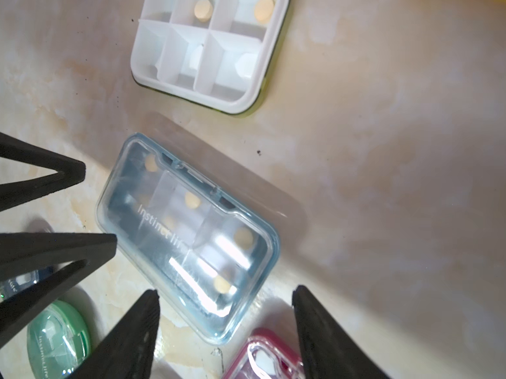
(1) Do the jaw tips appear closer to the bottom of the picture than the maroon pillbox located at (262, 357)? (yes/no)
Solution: No.
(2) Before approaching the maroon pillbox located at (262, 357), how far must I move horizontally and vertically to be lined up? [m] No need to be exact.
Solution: Right by 0.02 m and down by 0.04 m.
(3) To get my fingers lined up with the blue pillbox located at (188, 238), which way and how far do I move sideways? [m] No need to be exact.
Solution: Left by 0.03 m.
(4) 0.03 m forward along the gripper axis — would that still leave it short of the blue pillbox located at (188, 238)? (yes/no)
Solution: Yes.
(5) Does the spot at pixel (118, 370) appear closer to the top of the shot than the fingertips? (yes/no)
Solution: No.
